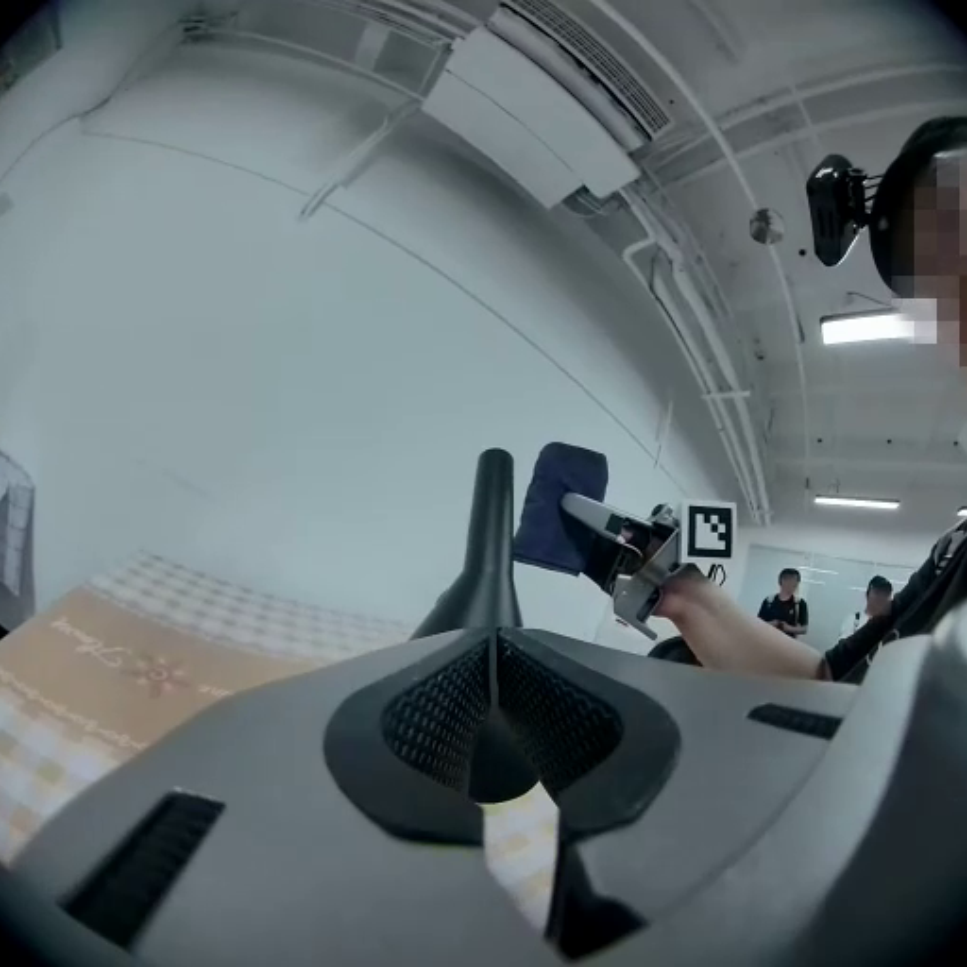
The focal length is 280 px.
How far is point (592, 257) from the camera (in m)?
1.604
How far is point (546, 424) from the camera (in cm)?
144.4
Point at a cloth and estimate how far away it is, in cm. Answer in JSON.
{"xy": [550, 539], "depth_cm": 31.3}
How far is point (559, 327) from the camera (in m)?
1.463
